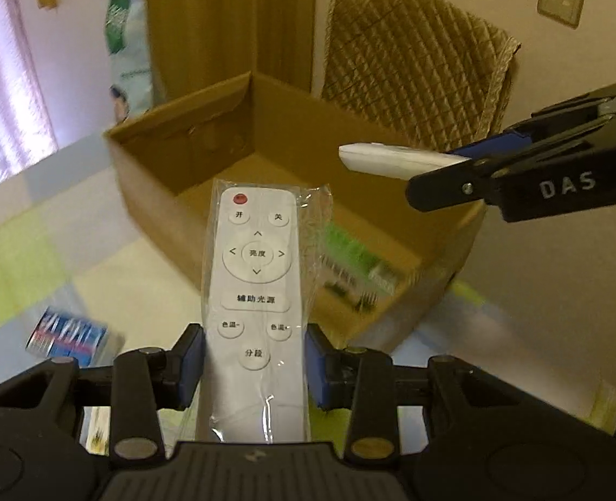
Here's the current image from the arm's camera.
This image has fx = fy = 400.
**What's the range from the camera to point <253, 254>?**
~17.2 cm

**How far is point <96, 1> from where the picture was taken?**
~56.0 cm

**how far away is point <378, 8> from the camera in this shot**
~71.7 cm

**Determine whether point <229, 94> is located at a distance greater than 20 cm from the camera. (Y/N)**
Y

